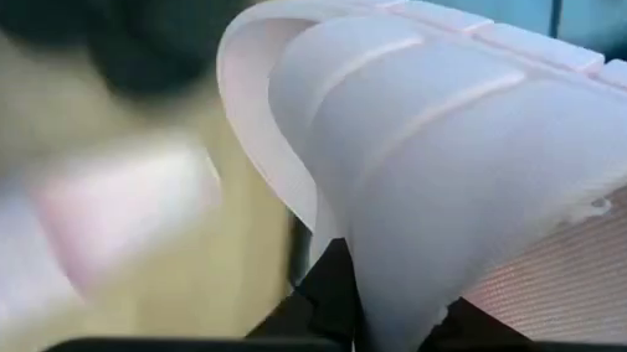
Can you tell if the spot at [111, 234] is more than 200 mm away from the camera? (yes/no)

yes

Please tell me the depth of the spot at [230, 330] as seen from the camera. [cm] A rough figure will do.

39 cm

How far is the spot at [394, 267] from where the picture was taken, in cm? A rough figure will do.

8 cm

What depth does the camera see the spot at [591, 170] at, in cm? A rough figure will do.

7 cm

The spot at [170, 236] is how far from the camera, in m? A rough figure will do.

0.36 m

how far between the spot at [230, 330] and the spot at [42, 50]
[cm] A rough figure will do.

29 cm

